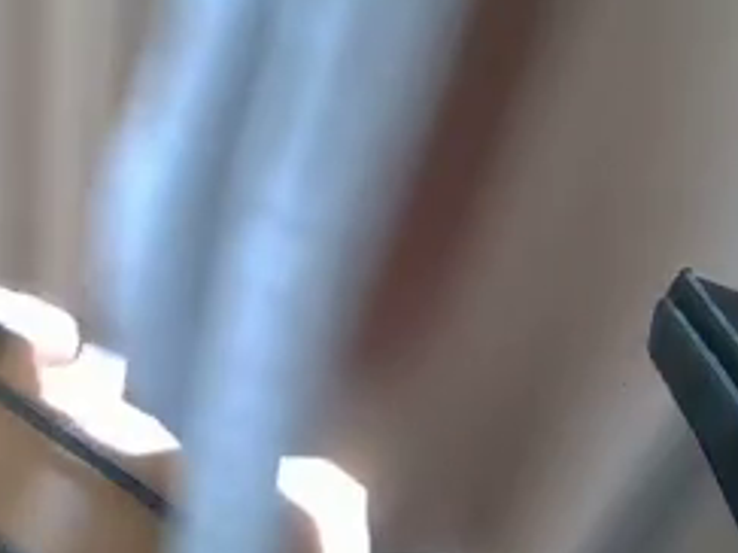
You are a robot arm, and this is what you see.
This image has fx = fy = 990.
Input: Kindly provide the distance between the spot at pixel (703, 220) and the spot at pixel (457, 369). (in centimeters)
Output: About 26.7 centimetres
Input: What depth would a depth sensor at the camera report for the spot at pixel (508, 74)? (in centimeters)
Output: About 70.4 centimetres
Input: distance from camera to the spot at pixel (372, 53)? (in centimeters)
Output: About 34.0 centimetres
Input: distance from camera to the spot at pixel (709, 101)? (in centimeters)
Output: About 63.8 centimetres
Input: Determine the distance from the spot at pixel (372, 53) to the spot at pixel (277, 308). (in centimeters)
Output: About 10.1 centimetres
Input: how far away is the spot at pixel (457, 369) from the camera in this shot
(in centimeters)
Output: About 87.3 centimetres
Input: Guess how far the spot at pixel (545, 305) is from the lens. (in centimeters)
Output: About 79.3 centimetres
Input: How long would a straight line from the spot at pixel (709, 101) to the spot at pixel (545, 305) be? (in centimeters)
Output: About 21.3 centimetres
